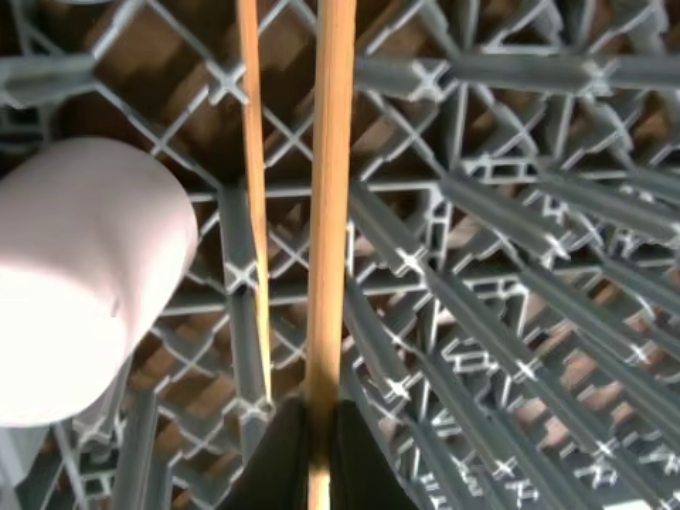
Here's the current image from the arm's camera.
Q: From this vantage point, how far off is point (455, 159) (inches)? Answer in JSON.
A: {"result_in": 9.0}
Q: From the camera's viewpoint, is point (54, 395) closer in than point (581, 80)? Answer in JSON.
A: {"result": true}
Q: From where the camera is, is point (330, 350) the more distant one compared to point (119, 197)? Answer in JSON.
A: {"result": false}
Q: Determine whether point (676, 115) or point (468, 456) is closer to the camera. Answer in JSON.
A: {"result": "point (676, 115)"}
